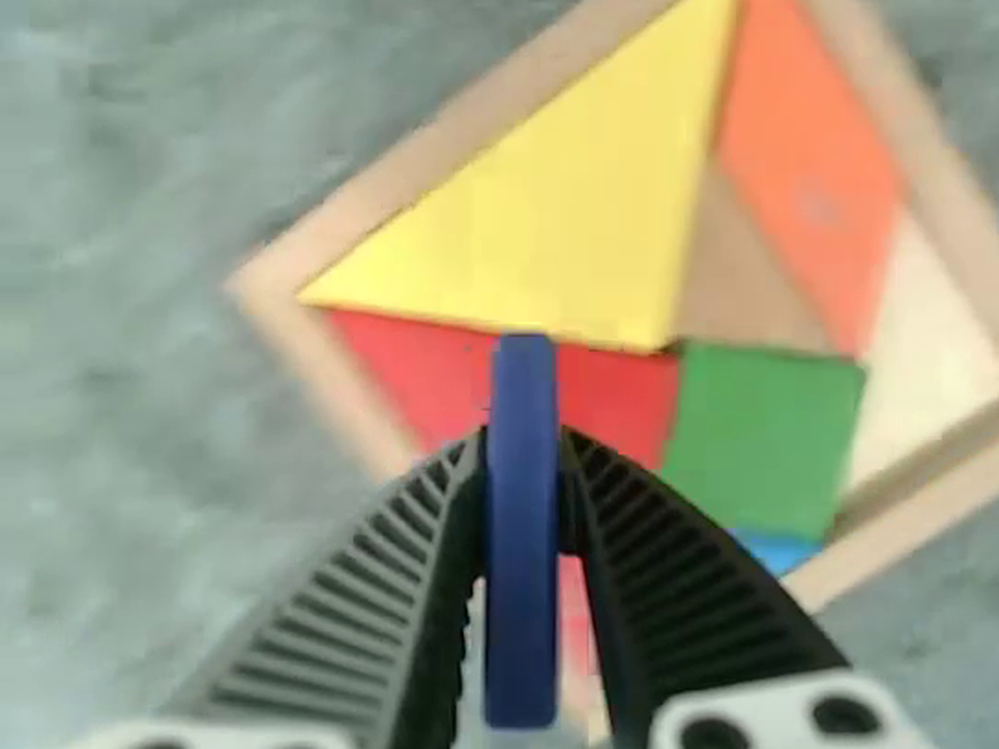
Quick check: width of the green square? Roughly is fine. roughly 30 mm
